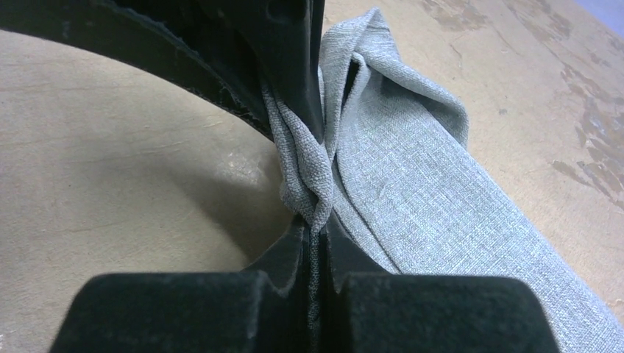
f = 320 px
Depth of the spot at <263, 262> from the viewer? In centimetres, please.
8.4
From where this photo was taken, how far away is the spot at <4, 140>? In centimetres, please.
13.5
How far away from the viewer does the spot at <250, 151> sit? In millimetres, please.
167
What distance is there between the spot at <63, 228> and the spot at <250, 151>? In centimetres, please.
8.5
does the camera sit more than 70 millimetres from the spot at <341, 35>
yep
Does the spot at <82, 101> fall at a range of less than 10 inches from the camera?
yep
